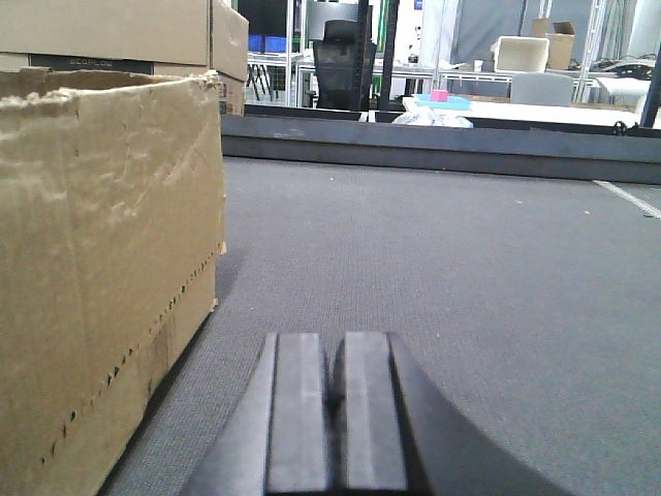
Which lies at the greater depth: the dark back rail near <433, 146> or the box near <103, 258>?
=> dark back rail
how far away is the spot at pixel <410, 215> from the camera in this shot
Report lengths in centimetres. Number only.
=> 72.2
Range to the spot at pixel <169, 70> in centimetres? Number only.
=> 86.6
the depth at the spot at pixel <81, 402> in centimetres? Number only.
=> 23.2
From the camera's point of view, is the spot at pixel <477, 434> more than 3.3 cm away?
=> Yes
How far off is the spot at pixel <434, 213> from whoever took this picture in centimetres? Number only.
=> 73.7
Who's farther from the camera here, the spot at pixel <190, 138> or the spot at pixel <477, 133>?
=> spot at pixel <477, 133>
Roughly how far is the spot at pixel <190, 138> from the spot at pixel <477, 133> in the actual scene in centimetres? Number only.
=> 80.2
